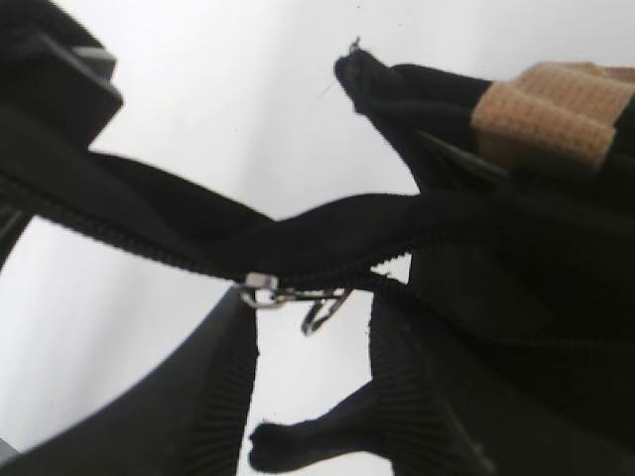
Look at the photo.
Can you see if the bag at (474, 371) is left of the fingertips?
(A) No
(B) Yes
(A) No

